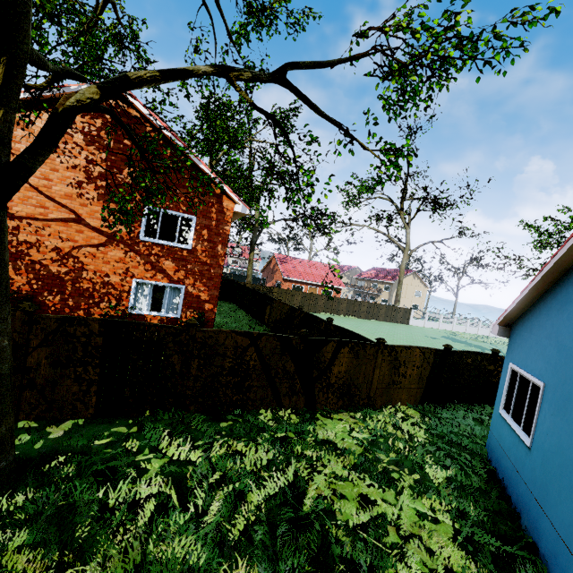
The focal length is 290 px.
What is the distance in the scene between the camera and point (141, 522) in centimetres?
434

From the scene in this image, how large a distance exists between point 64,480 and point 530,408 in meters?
9.57

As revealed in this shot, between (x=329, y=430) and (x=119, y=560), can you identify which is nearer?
(x=119, y=560)

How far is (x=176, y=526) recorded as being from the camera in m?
4.23

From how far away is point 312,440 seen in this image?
7.61 metres

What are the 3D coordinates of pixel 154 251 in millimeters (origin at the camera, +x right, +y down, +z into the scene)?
(-5438, -1456, 11797)

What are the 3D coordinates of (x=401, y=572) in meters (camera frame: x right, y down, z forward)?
(1.74, 4.32, 4.32)

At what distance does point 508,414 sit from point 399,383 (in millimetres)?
3492

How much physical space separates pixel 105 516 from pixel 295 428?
14.9 feet

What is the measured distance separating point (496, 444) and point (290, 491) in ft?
19.4

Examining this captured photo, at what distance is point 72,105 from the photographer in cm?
430

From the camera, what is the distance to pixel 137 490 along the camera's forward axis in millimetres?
5156

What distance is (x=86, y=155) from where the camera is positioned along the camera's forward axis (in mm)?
10578

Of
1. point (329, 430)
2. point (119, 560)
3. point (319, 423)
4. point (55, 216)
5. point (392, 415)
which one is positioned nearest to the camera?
point (119, 560)

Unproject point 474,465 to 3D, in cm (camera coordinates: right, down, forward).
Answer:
(508, 482, 773)

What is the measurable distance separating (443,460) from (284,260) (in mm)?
37666

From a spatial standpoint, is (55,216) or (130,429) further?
(55,216)

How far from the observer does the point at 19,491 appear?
450cm

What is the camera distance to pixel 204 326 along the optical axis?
12914 millimetres

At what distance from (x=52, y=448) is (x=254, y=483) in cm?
410

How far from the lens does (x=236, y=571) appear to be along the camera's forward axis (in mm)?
3758

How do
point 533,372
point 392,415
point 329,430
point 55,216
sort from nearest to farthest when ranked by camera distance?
point 533,372, point 329,430, point 392,415, point 55,216

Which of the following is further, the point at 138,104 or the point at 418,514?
the point at 138,104
